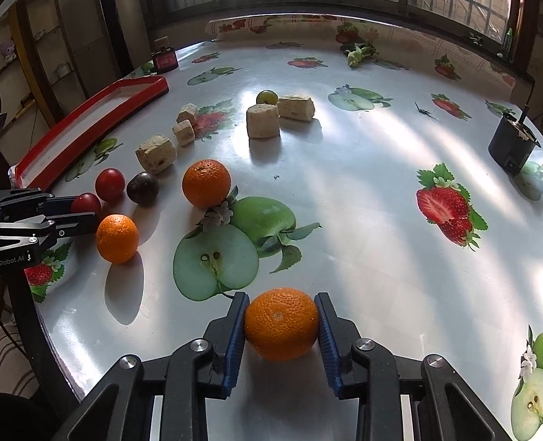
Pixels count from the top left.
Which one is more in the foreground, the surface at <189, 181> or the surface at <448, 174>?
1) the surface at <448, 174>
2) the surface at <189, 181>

2

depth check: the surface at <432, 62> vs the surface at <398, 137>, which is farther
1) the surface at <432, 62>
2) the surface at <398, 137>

1

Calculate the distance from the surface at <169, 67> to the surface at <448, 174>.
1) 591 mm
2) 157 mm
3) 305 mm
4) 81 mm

1

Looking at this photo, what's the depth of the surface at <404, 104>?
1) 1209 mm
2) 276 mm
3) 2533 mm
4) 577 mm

2

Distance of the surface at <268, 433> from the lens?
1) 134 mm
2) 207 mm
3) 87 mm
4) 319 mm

3

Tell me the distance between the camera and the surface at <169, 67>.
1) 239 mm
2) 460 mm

2

